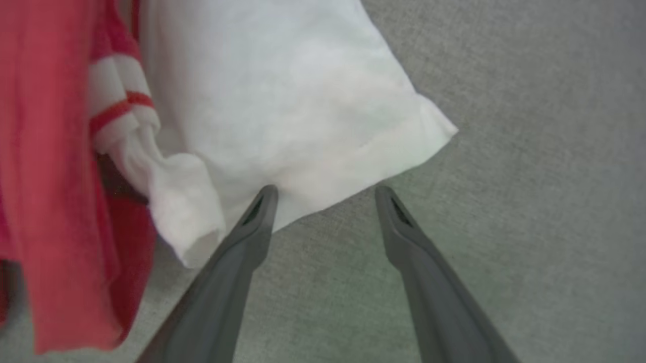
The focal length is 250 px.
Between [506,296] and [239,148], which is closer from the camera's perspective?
[239,148]

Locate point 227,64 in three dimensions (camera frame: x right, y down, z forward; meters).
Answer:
(-0.036, -0.043, 0.092)

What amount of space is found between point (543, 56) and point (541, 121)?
0.031 m

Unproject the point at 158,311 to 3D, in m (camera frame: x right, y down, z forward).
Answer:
(-0.069, 0.056, 0.100)

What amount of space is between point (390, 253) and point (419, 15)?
0.098m

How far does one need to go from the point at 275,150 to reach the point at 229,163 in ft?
0.062

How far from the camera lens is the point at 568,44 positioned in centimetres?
11.5

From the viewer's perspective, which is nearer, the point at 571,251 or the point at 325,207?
the point at 325,207

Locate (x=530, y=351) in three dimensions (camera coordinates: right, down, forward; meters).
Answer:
(0.113, 0.095, 0.127)

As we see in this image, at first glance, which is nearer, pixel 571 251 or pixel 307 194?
pixel 307 194

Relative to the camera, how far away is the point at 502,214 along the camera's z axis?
115 mm

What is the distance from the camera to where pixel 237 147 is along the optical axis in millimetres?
96

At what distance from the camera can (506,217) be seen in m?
0.116

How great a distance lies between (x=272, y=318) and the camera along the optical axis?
0.106 meters

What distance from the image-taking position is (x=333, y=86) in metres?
0.097

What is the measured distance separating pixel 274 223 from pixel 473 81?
10.6 cm

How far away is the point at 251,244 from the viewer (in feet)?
0.260

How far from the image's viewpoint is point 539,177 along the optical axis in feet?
0.382

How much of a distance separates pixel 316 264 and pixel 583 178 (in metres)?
0.143

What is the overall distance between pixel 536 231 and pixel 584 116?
64 mm

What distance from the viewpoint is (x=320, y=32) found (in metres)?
0.094
